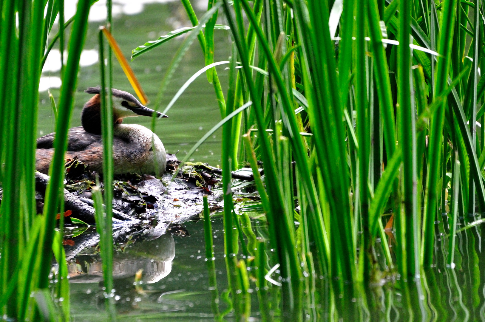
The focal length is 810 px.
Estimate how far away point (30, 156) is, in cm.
89.6
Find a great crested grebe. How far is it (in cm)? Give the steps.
Position in the image: (123, 139)
Edges: (37, 140), (158, 138)
Size in pixels = √((158 - 37)² + (140 - 138)²) = 121 px
Actual size ≈ 25.1 cm
Distance = focal length · actual size / size in pixels = 810 · 25.1 / 121 = 168.0 cm
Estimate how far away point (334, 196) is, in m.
0.94
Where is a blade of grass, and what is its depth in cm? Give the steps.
Position in the image: (211, 260)
Edges: (204, 196), (216, 320)
Size in pixels = √((216 - 204)² + (320 - 196)²) = 125 px
Actual size ≈ 16.2 cm
Distance = focal length · actual size / size in pixels = 810 · 16.2 / 125 = 105.0 cm
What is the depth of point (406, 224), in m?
0.95
